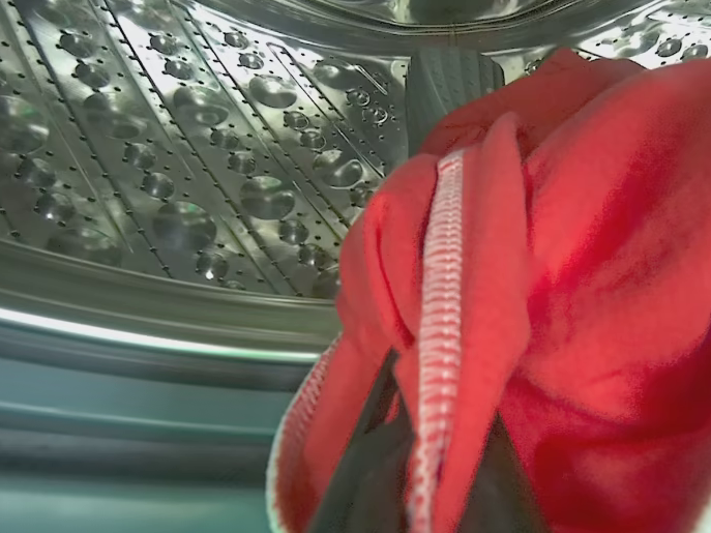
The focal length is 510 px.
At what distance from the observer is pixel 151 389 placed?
143mm

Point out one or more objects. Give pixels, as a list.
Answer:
- red clothes [611, 247]
- washing machine [94, 164]

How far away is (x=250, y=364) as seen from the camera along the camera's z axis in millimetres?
147

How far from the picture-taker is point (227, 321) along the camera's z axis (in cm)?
15.5

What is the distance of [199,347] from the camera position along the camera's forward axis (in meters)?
0.147

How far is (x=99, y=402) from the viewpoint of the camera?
139mm

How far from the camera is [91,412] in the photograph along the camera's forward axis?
138 millimetres

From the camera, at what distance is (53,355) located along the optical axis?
14.0 centimetres

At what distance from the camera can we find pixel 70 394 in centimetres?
13.7
